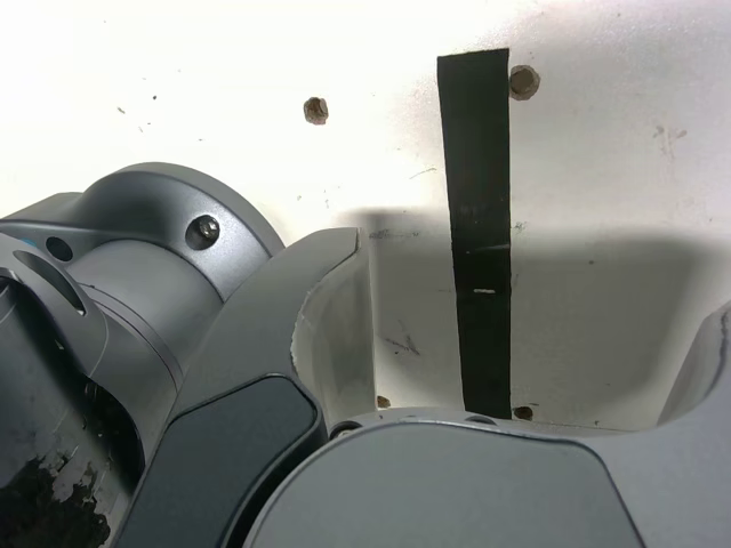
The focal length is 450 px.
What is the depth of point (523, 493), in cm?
5.2
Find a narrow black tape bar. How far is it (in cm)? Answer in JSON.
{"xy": [480, 228], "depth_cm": 15.4}
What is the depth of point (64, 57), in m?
0.160
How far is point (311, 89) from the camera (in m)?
0.143
